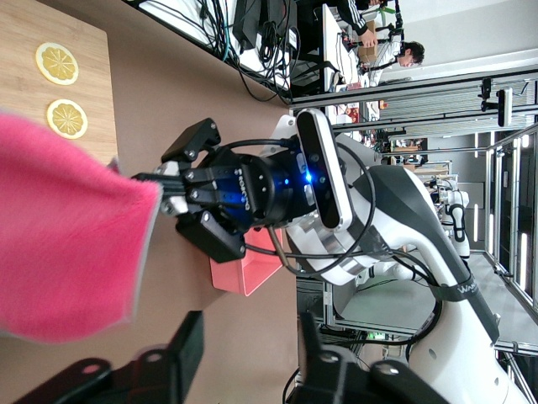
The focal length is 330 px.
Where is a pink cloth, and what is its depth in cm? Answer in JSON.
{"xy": [77, 220], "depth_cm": 18.3}
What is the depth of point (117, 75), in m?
0.59
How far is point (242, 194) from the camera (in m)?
0.26
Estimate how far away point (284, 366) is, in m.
1.30
